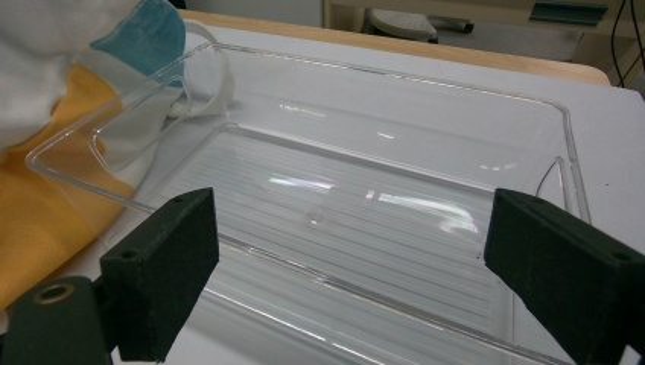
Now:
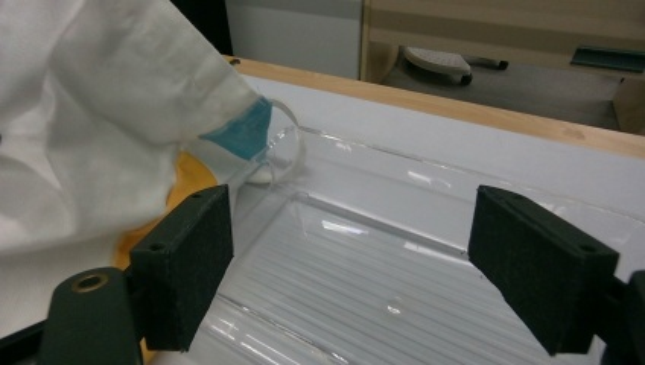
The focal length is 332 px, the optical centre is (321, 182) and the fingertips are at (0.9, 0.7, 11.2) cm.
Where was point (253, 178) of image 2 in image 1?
[173, 112]
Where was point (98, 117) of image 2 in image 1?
out of view
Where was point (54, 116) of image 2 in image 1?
out of view
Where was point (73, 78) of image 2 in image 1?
out of view
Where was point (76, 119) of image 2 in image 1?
out of view
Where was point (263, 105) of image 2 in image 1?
[157, 3]
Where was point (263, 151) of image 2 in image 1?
[169, 66]
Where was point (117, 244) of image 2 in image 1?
[0, 161]
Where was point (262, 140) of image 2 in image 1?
[172, 57]
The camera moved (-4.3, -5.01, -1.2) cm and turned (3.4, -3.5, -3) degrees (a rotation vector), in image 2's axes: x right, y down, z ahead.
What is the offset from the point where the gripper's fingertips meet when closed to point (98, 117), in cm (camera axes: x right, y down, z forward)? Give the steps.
Same point in image 1: out of view, so can't triangulate
Depth ~ 19.8 cm
Right of the camera ~ -13.5 cm
Down from the camera ~ -3.9 cm
From the fingertips = (right, down, depth) - fingertips = (-13.5, -3.9, 19.8) - (0.9, 0.7, 11.2) = (-14.4, -4.6, 8.6) cm
Between the fingers? no
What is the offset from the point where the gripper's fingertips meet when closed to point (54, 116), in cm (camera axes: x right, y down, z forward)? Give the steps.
Same point in image 1: out of view, so can't triangulate
Depth ~ 17.7 cm
Right of the camera ~ -14.5 cm
Down from the camera ~ -3.6 cm
From the fingertips = (right, down, depth) - fingertips = (-14.5, -3.6, 17.7) - (0.9, 0.7, 11.2) = (-15.4, -4.3, 6.5) cm
Between the fingers? no
